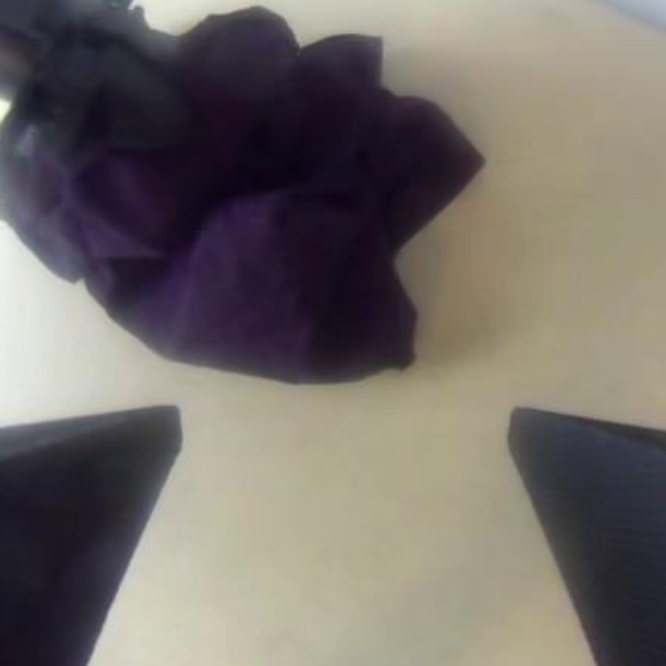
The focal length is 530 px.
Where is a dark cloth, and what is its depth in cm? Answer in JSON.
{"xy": [227, 234], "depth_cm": 25.5}
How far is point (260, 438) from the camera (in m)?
0.303
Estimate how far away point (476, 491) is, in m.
0.287
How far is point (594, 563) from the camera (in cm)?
7.2
